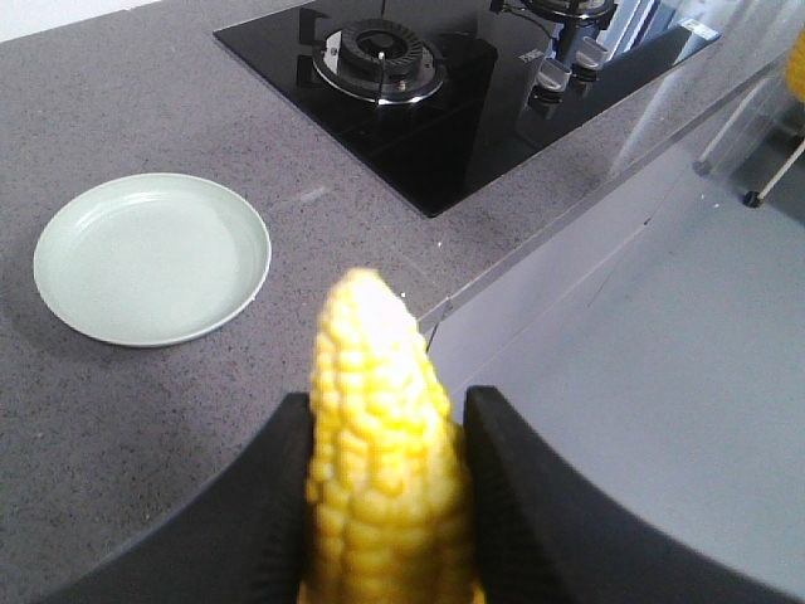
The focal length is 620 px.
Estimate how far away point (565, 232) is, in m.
0.789
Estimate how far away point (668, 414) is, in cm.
159.5
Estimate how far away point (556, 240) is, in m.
0.793
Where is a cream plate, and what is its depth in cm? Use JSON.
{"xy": [152, 258], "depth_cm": 58.0}
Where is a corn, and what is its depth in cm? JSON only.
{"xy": [390, 502], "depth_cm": 8.9}
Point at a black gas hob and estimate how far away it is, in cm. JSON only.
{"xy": [443, 93], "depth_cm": 82.5}
